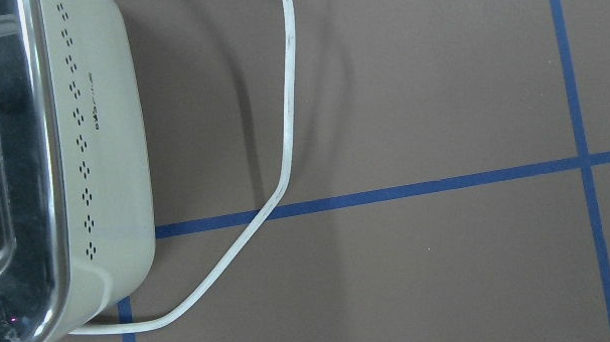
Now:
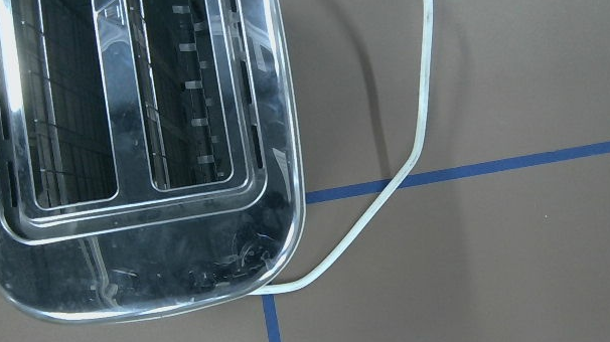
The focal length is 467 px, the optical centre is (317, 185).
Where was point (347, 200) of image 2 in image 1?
[216, 232]
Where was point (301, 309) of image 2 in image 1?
out of view
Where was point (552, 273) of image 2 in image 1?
[433, 308]
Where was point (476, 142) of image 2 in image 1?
[357, 170]
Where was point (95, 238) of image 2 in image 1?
out of view
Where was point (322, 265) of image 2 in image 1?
[187, 301]
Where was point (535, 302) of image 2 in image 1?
[414, 339]
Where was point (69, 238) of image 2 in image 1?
out of view
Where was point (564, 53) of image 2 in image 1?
[453, 76]
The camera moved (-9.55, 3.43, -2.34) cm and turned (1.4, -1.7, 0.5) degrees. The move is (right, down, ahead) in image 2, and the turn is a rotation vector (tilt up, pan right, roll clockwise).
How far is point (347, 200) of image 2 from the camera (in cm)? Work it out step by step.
In image 1: (216, 232)
Lens distortion: small
Without the rotation = (216, 232) rotated by (-1.4, 1.7, -0.5) degrees = (231, 244)
Parallax in x = 231 - 347 = -116 px
Pixels from centre = 231 - 317 = -86 px
Depth = (focal length · move right - pixels from centre · move ahead) / parallax = (467 · (-9.55) - (-86) · (-2.34)) / (-116) = (-4459.85 - 201.24) / (-116) = -4661.09 / (-116) = 40.2 cm
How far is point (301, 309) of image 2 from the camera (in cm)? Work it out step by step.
In image 1: out of view, so can't triangulate
Depth ≈ 39.2 cm
